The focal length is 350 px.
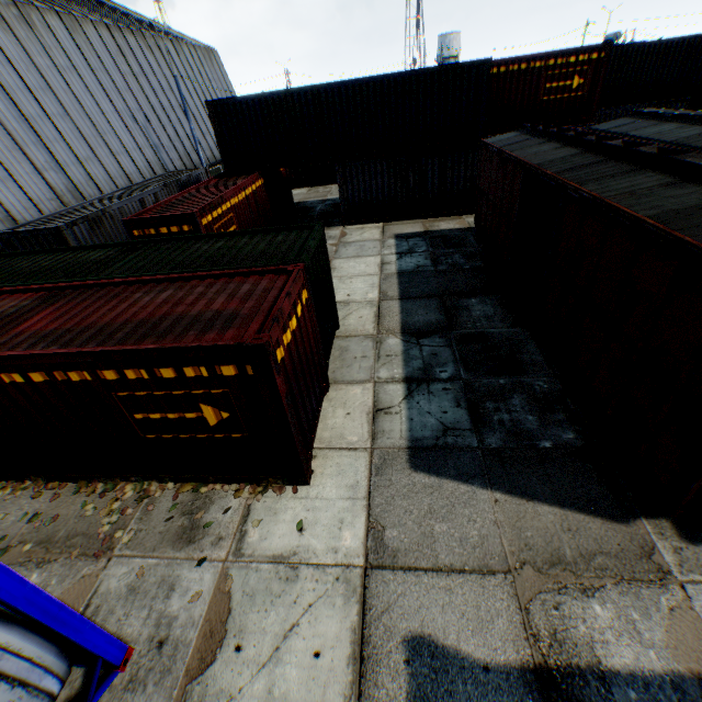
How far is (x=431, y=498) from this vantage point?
223 inches

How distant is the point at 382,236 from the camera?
645 inches

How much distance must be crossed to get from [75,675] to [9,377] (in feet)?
13.4

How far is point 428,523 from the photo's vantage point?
17.5 ft

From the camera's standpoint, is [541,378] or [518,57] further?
[518,57]

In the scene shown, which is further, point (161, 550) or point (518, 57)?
point (518, 57)

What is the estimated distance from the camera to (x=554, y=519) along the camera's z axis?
5176 millimetres

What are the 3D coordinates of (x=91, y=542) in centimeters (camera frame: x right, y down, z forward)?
(-424, 313, 574)

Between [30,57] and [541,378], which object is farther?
[30,57]

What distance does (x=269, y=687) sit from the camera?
159 inches

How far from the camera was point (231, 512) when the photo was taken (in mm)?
5871

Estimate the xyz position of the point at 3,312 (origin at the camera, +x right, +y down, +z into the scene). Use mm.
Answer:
(-6506, -730, 6578)

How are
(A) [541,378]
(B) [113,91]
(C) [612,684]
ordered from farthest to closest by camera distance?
(B) [113,91] > (A) [541,378] > (C) [612,684]

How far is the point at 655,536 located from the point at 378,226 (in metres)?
15.8

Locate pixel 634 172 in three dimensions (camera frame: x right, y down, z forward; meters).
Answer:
(5.16, -3.24, 6.38)

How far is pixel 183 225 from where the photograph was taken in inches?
455

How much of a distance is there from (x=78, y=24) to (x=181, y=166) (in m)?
8.99

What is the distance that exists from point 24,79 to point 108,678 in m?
25.6

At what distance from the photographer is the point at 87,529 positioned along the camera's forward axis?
19.5 feet

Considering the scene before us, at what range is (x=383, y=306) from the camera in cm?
1096

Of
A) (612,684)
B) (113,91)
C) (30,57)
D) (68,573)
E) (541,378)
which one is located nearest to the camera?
(612,684)

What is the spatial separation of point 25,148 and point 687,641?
26.7 m

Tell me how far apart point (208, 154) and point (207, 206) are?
2567 cm
